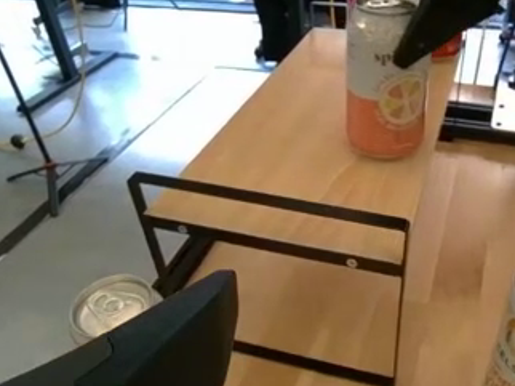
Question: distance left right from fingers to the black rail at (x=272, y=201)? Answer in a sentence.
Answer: The lateral offset of the black rail at (x=272, y=201) from the gripper fingertips is 5.2 centimetres left.

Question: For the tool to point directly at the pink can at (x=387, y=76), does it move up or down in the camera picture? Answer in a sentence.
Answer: For the fingers to point right at the pink can at (x=387, y=76), the wrist-cam view says move up.

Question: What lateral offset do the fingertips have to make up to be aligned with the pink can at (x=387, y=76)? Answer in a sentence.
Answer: Laterally, the pink can at (x=387, y=76) lies away from the gripper tips by 2.8 centimetres right.

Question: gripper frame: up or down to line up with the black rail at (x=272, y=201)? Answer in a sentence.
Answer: For pointing at the black rail at (x=272, y=201), the required vertical shift in the gripper's frame is down.

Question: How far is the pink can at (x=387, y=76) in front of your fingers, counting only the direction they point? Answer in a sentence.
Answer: The approach-axis offset between the TCP and the pink can at (x=387, y=76) is 28.9 centimetres.

